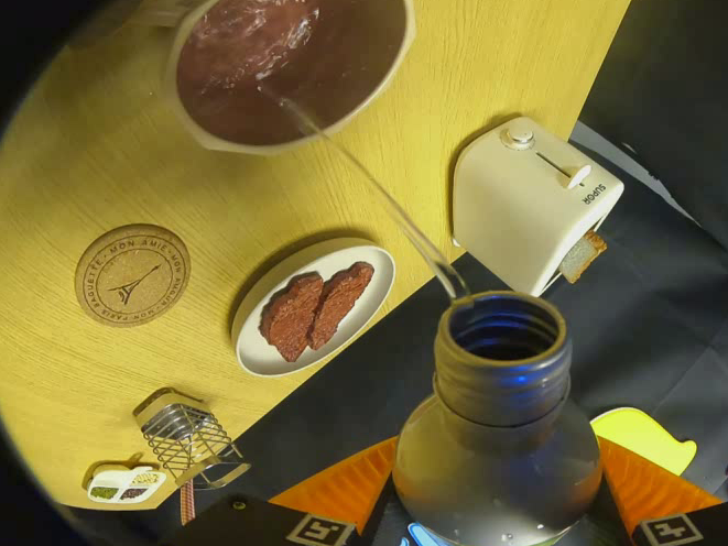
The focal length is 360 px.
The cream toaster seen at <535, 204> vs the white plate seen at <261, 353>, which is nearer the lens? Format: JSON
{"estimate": "cream toaster"}

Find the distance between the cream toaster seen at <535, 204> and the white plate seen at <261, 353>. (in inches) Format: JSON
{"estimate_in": 13.2}

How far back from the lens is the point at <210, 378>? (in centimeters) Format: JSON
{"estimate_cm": 36.2}

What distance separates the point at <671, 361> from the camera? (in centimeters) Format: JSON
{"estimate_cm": 54.5}

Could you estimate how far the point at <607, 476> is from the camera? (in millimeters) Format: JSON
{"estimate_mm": 78}

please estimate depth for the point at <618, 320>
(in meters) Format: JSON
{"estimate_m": 0.612}

